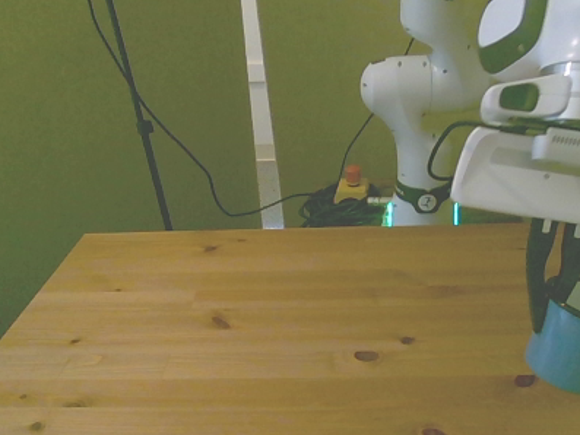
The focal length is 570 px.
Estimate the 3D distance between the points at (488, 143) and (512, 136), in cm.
2.0
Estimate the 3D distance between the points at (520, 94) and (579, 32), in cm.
6.4
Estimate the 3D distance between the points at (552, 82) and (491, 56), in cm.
9.5
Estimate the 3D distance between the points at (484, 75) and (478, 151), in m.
0.126
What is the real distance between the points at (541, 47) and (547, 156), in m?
0.097
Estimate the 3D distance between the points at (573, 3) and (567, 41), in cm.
2.9
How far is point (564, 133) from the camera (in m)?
0.478
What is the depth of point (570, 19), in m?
0.467
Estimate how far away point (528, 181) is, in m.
0.495
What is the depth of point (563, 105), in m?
0.465
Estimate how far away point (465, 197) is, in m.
0.505
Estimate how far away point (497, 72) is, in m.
0.554
